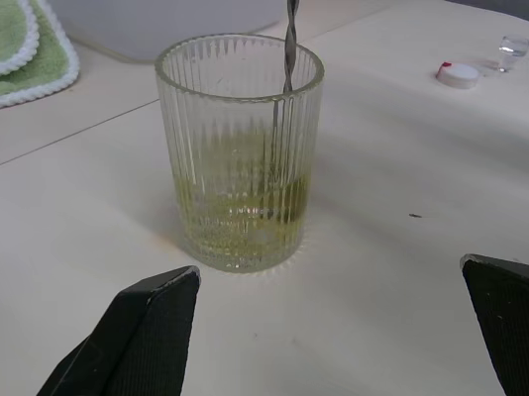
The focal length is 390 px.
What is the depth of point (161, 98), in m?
0.161
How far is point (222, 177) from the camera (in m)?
0.170
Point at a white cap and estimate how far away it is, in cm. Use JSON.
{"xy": [457, 74], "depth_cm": 38.3}
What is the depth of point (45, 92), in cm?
31.2
